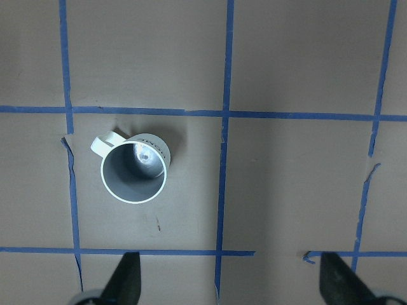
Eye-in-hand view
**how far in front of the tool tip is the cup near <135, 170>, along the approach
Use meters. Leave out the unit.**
0.307

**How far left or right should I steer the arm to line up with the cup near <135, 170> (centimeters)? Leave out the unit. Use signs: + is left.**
12.6

